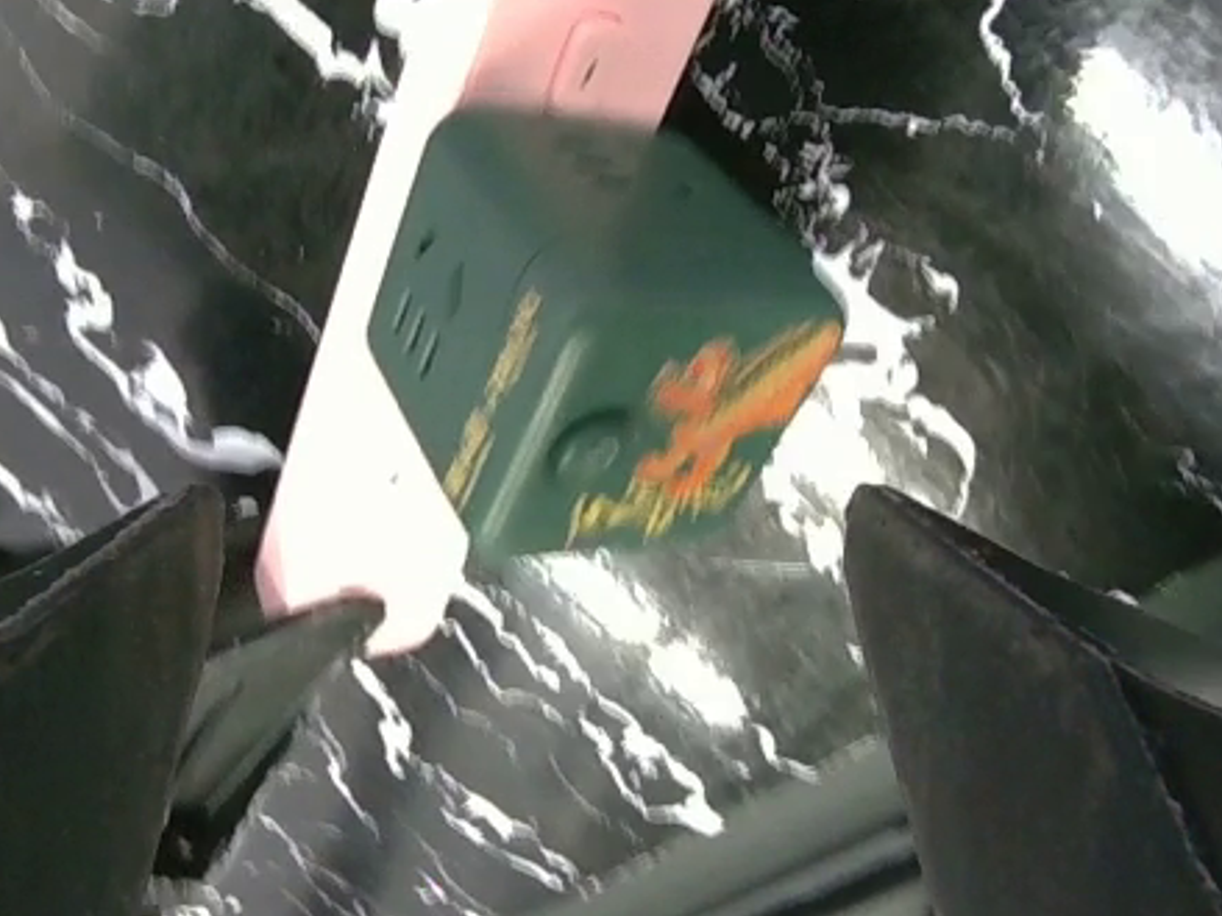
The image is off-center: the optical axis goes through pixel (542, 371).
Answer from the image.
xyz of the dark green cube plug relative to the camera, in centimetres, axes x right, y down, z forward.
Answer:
[0.8, -0.3, 14.9]
